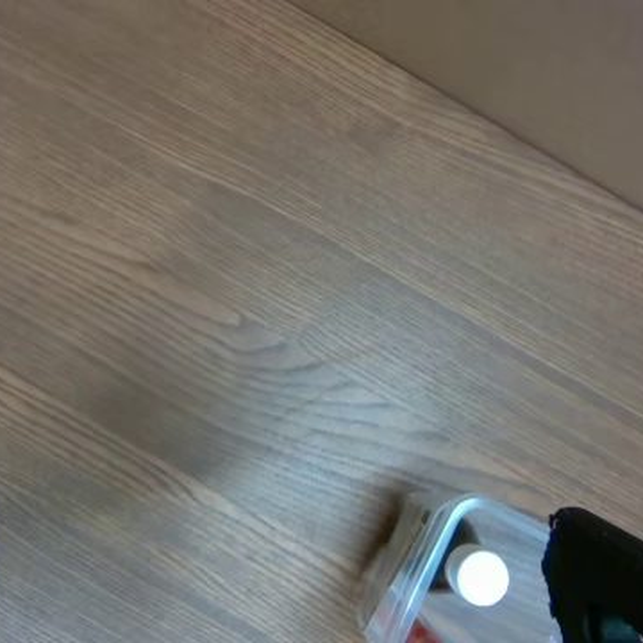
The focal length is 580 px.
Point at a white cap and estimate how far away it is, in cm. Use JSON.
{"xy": [475, 572], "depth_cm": 32.4}
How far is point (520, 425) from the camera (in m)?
0.46
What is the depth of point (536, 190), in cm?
49.1
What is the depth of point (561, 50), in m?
0.40
